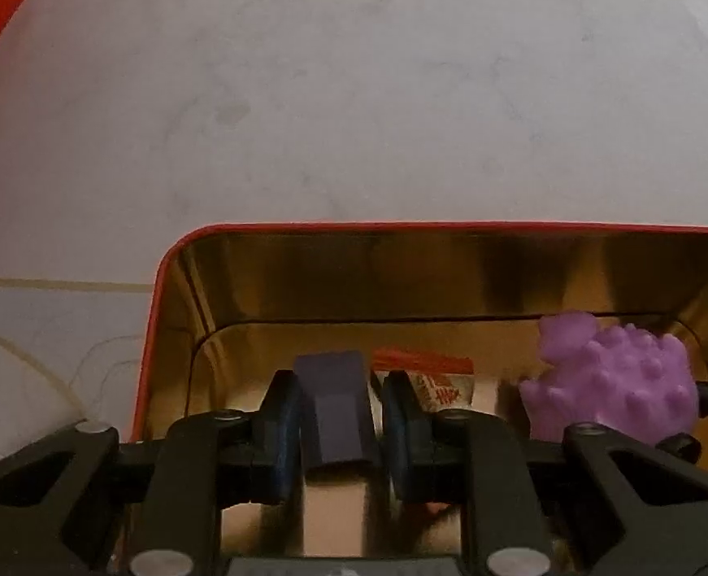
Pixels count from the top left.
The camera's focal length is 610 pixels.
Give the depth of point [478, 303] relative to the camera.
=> 19.3 cm.
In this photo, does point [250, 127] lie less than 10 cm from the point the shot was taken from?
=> No.
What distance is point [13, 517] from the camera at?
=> 6.3 cm.
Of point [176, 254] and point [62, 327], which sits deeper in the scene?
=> Point [62, 327].
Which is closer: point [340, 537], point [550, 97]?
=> Point [340, 537].
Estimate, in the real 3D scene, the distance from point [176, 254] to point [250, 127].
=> 13.2 cm.
